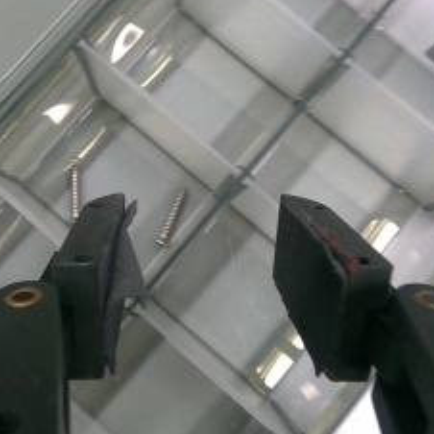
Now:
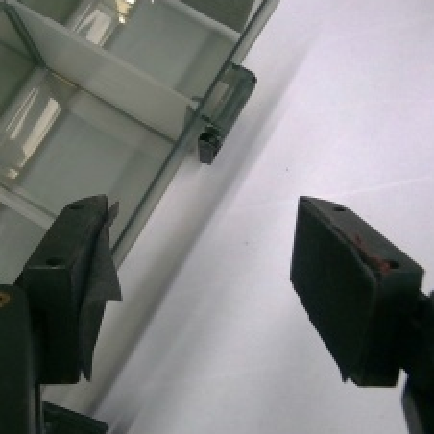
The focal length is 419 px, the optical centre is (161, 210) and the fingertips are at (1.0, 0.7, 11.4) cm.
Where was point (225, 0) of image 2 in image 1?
out of view
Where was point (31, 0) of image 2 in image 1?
[361, 62]
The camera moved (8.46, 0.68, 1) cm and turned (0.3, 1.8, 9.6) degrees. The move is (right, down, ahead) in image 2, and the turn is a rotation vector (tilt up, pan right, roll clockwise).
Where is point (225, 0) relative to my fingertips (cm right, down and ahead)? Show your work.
Match in image 1: out of view, so can't triangulate
Depth ≈ 14.4 cm
Right of the camera = (x - centre x) · depth / focal length = (225 - 161) · 14.4 / 419 = 2.2 cm
Down from the camera = (y - centre y) · depth / focal length = (0 - 210) · 14.4 / 419 = -7.2 cm
From the fingertips = (right, down, depth) - fingertips = (2.2, -7.2, 14.4) - (1.0, 0.7, 11.4) = (1.2, -7.9, 3.0) cm
Between the fingers? no
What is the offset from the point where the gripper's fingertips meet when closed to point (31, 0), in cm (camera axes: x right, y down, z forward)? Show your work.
Match in image 1: (361, 62)
Lens distortion: small
With the camera's turn undone = (361, 62) rotated by (-0.3, -1.8, -9.6) degrees = (318, 37)
Shift in x = 318 - 31 = 287 px
Pixels from centre = 318 - 161 = 157 px
Depth = (focal length · move right - pixels from centre · move ahead) / shift = (419 · 8.46 - 157 · 1) / 287 = (3544.74 - 157) / 287 = 3387.74 / 287 = 11.8 cm
Right of the camera = (x - centre x) · depth / focal length = (31 - 161) · 11.8 / 419 = -3.7 cm
Down from the camera = (y - centre y) · depth / focal length = (0 - 210) · 11.8 / 419 = -5.9 cm
From the fingertips = (right, down, depth) - fingertips = (-3.7, -5.9, 11.8) - (1.0, 0.7, 11.4) = (-4.7, -6.6, 0.4) cm
Between the fingers? no
